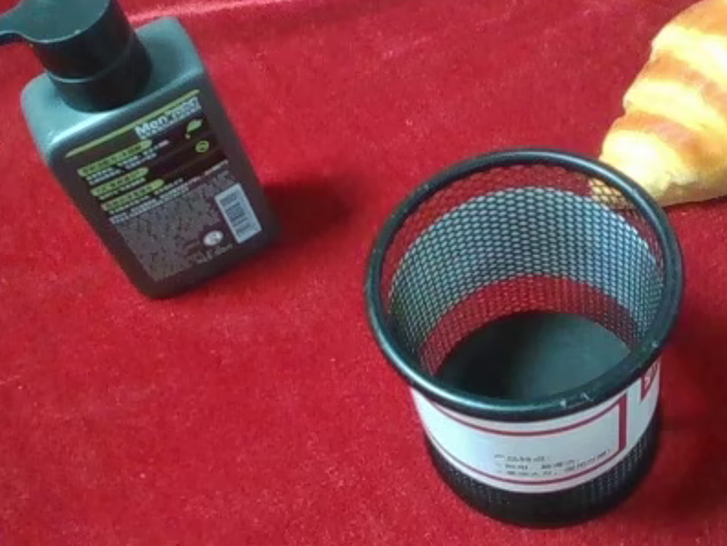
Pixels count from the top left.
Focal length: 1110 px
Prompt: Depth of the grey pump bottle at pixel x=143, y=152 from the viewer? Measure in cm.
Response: 39.6 cm

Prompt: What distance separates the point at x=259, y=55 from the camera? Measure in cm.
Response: 52.9 cm

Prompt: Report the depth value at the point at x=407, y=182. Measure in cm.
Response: 47.3 cm

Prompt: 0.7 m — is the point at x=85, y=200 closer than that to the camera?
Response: Yep

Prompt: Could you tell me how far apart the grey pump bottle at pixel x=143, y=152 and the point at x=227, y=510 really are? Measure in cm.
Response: 13.2 cm

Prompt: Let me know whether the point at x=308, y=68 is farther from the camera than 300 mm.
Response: Yep

